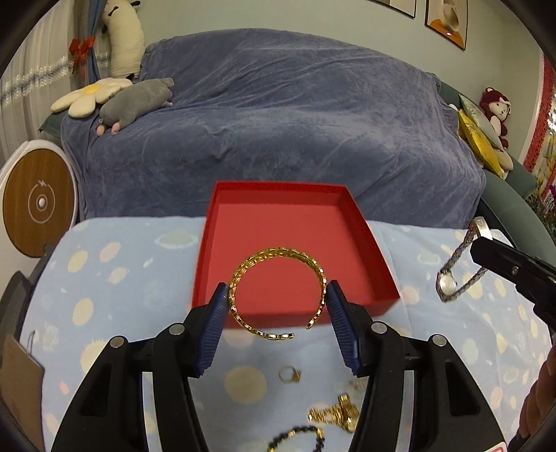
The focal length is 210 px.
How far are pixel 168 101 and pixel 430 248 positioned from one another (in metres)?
1.320

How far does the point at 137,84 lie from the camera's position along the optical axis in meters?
0.698

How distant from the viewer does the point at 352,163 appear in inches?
29.55

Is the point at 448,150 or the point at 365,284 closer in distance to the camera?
the point at 365,284

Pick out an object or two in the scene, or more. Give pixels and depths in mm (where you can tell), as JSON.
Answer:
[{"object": "silver watch", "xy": [447, 285]}, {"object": "blue-covered sofa", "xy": [278, 122], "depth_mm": 754}, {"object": "light blue spotted cloth", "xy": [122, 278], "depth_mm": 256}, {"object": "black bead bracelet", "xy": [299, 435]}, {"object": "gold ring", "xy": [289, 374]}, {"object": "gold open bangle", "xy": [278, 257]}]

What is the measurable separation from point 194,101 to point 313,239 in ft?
3.393

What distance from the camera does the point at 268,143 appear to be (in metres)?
0.711

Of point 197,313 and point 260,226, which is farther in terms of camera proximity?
point 260,226

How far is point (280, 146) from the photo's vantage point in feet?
2.360

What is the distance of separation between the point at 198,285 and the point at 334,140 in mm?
706

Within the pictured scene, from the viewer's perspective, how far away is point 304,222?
378 millimetres

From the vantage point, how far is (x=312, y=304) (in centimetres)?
26.9

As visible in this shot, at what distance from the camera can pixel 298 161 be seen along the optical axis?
0.746 metres

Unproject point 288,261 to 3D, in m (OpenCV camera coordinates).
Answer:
(0.013, 0.041, 0.314)

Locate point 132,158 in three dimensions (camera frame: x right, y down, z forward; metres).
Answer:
(-0.592, -0.304, 0.681)

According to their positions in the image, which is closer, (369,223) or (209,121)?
(369,223)

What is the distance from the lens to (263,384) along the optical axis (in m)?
0.191

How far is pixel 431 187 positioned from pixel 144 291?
1078 millimetres
